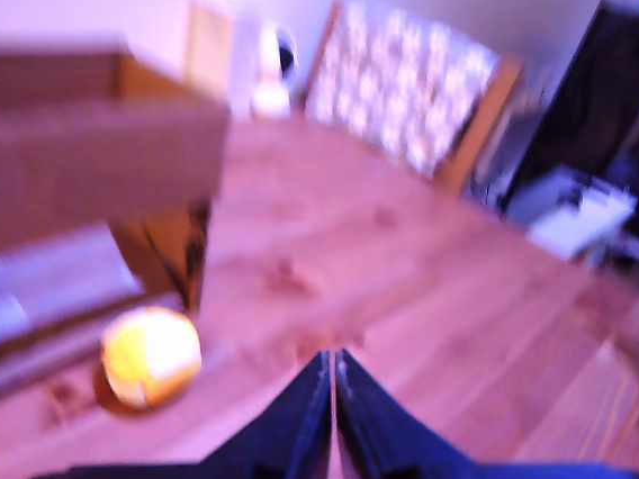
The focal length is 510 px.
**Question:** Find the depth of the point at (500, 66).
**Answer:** 27.1 in

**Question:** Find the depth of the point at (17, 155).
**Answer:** 9.2 in

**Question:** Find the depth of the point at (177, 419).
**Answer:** 12.4 in

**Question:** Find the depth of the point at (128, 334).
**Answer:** 12.1 in

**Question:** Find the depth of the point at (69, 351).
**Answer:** 13.0 in

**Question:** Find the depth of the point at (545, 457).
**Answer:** 14.2 in

